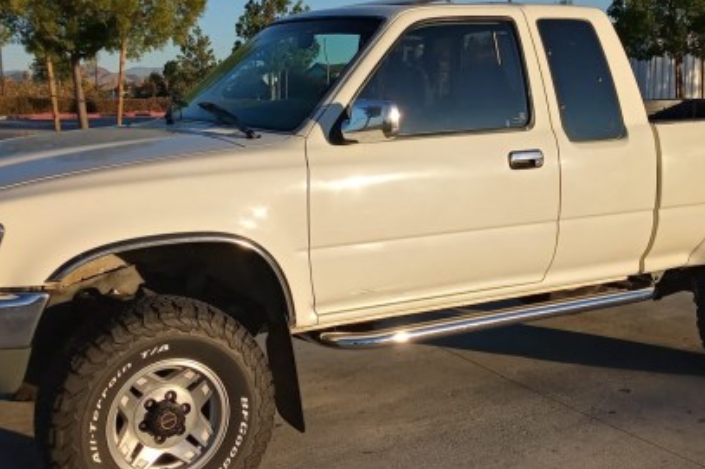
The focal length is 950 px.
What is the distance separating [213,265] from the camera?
4.09 metres

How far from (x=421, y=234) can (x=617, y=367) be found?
215 cm

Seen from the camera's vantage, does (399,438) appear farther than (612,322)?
No

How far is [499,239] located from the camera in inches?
174

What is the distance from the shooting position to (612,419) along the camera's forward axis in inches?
191

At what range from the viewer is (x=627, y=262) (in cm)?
493

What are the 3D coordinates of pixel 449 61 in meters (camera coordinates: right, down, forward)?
(0.46, -0.82, 4.48)

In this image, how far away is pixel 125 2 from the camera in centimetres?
1829

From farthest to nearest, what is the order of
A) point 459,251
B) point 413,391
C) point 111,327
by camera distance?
point 413,391
point 459,251
point 111,327

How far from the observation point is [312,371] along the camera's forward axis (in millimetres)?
5879

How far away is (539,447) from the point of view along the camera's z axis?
4.52 meters

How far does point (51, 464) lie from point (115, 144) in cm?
140

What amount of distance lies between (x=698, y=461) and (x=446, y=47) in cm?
224

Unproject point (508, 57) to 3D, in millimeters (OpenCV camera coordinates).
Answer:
(760, -862, 4592)

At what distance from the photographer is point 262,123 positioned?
437 centimetres

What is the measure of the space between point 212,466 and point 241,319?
865 millimetres

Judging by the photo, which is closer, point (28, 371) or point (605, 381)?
point (28, 371)

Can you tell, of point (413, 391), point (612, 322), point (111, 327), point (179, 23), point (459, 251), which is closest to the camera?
point (111, 327)

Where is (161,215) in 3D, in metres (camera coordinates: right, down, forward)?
(-0.73, -0.07, 3.68)

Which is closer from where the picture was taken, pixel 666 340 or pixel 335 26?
pixel 335 26

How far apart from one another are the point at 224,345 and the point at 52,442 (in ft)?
2.38

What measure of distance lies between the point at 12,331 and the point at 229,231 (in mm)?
878

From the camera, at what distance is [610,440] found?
4.58 metres
